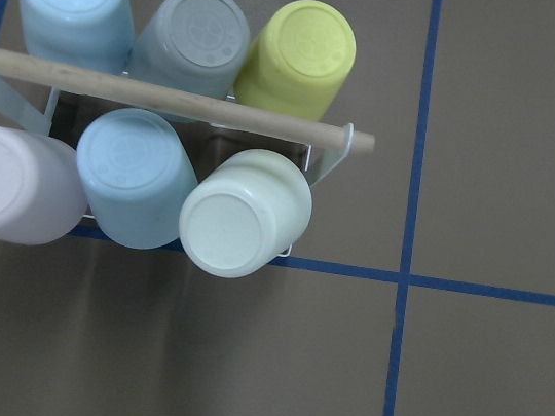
i need the depth for the point at <291, 15>
Measure in inches. A rough figure will do. Return JSON.
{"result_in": 11}
Which is further off, the point at <171, 197> or the point at <533, 271>? Return JSON.
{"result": "point at <533, 271>"}
How far into the scene is the point at <318, 3>, counting from the camera? Measure in inches. A rough figure will do. Return JSON.
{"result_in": 11}
Find the distance between the point at <253, 328> and the camera. Measure in inches. A rough figure will do. Return JSON.
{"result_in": 16}
Would you say the point at <225, 139> lies more than 40 in from where the camera is? Return JSON.
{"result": false}
Give me the range from the camera to the point at <371, 42>. Measure in inches. A rough figure will do. Return JSON.
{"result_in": 18}
How far apart are the point at <225, 139> and the point at <291, 15> in real space, point to point? Measure in inches. A rough figure will do. Return JSON.
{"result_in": 6}
